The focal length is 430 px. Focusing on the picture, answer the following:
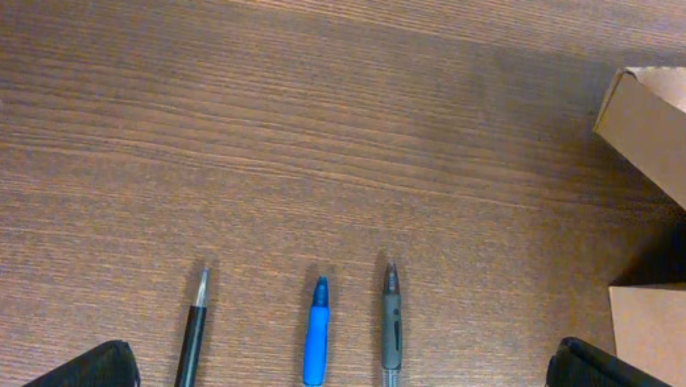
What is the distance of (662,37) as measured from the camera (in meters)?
0.299

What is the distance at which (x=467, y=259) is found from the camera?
25.5 centimetres

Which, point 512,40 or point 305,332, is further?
point 512,40

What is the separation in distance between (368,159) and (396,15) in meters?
0.097

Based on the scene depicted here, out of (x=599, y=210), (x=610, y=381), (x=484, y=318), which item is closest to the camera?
(x=610, y=381)

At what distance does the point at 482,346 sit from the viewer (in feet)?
0.810

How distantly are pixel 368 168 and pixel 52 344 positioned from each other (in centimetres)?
19.5

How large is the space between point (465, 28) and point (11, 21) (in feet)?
0.890

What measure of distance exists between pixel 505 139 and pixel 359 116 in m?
0.095

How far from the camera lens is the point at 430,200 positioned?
0.850 feet

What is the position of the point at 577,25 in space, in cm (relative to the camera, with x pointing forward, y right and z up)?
(29.3, 16.0, 11.5)

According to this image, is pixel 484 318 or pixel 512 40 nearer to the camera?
pixel 484 318

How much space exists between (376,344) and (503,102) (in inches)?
6.72

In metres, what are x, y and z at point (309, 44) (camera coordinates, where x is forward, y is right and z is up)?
(0.268, -0.020, 0.092)

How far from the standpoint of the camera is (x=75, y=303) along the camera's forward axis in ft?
0.743

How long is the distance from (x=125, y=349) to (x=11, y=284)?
18.4 centimetres

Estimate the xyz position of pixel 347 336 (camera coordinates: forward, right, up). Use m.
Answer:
(0.239, 0.003, -0.081)

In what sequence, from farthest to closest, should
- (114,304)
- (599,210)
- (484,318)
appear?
1. (599,210)
2. (484,318)
3. (114,304)

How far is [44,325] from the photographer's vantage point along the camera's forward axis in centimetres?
22.3

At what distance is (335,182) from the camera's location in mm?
254

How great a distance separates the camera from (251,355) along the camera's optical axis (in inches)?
9.12

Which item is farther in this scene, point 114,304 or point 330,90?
point 330,90

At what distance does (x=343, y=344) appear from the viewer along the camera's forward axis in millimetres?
238
